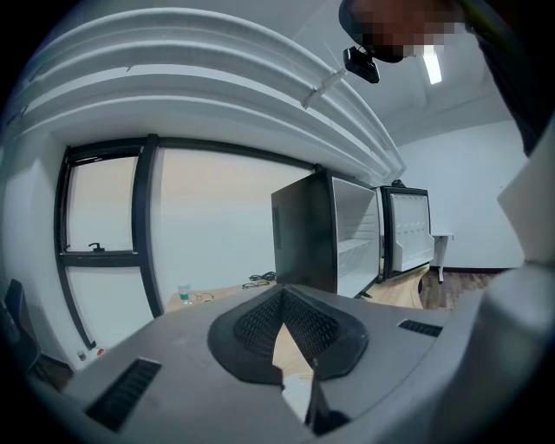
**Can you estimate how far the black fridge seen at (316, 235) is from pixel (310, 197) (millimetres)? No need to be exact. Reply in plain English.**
Roughly 122 mm in a straight line.

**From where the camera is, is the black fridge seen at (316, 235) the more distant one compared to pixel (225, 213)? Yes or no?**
No

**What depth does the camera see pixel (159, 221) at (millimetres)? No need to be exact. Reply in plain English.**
About 733 mm.

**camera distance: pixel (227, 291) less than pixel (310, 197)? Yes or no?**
No

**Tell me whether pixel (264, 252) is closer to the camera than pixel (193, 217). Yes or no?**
No

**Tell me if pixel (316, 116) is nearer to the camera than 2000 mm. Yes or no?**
Yes

